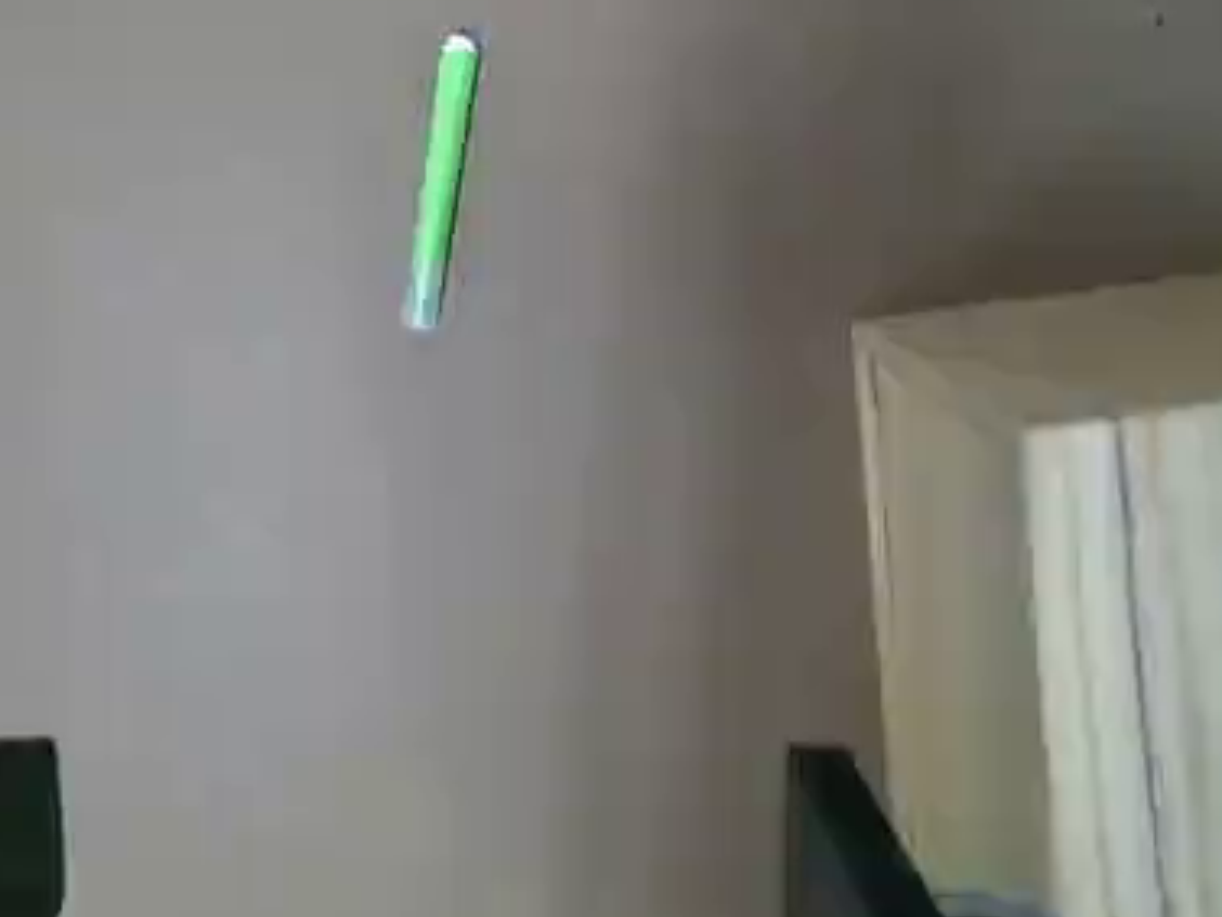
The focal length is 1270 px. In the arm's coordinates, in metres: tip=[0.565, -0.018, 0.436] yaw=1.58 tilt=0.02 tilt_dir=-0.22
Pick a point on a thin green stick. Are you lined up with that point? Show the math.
Thin green stick: pixel (440, 186)
Where the gripper would land: (499, 324)
Offset right in the picture ≈ -0.026 m
Offset up in the picture ≈ 0.063 m
Picture right, in the arm's axes = (cos(yaw), sin(yaw)) = (cos(1.58), sin(1.58)) = (-0.009, 1.000)
Picture up, in the arm's axes = (-sin(yaw), cos(yaw)) = (-1.000, -0.009)
Move = offset right × picture right + offset up × picture up = -0.026 × (-0.009, 1.000) + 0.063 × (-1.000, -0.009) = (-0.063, -0.027) m
Target = tip + move = (0.565, -0.018) + (-0.063, -0.027) = (0.502, -0.045) m
Distance to move = √((-0.063)² + (-0.027)²) = 0.069 m
Lined up (within 0.02 m)? 0.069 ≥ 0.02, so no
